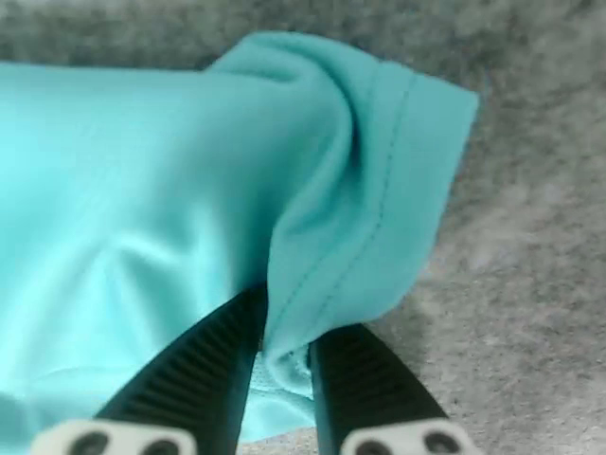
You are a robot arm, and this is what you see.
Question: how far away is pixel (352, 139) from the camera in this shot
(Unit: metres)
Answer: 0.094

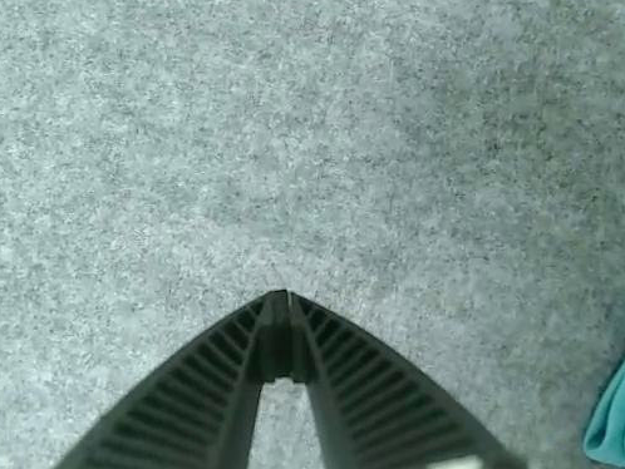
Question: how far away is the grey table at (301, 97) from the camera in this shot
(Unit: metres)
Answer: 0.237

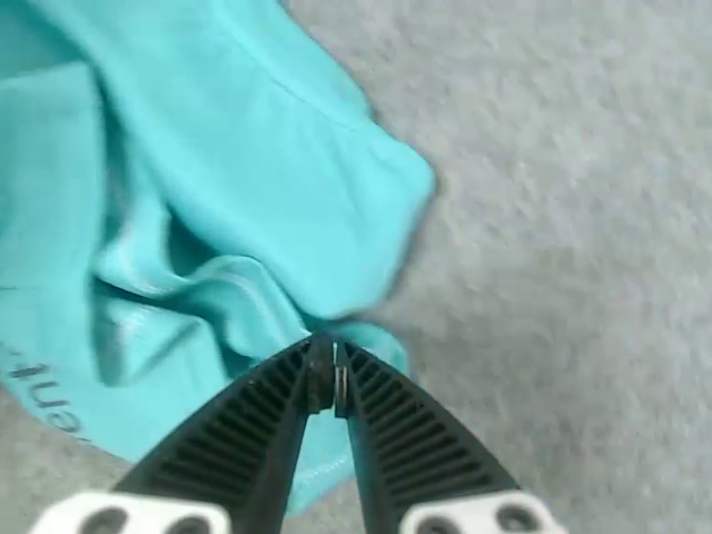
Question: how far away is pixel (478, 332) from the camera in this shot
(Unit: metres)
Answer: 0.244

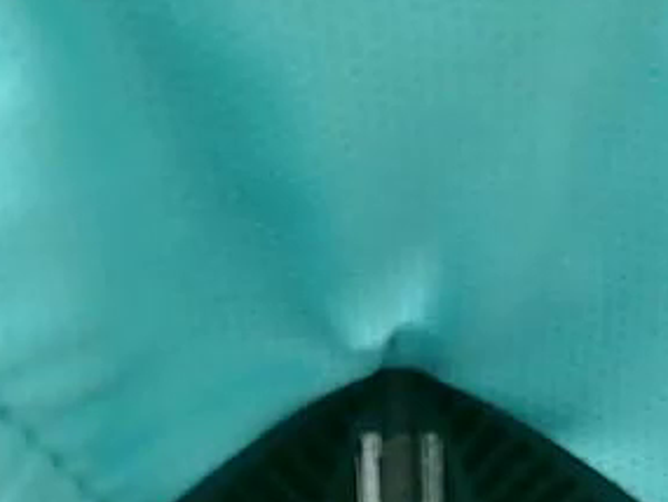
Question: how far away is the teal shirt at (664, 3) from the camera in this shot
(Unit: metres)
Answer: 0.112

